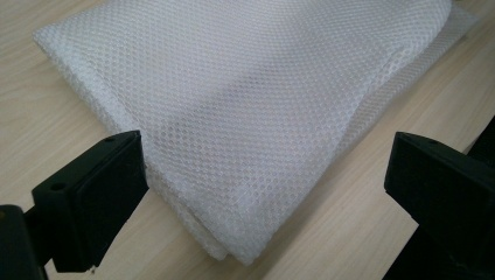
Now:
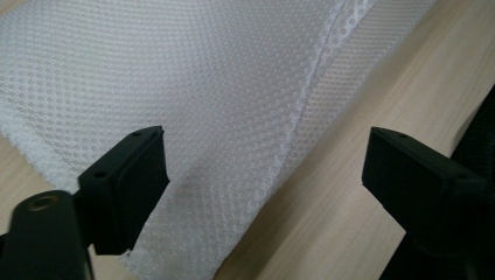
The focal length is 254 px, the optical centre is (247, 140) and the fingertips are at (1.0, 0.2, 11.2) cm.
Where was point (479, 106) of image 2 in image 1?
[480, 133]
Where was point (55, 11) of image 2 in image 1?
[141, 10]
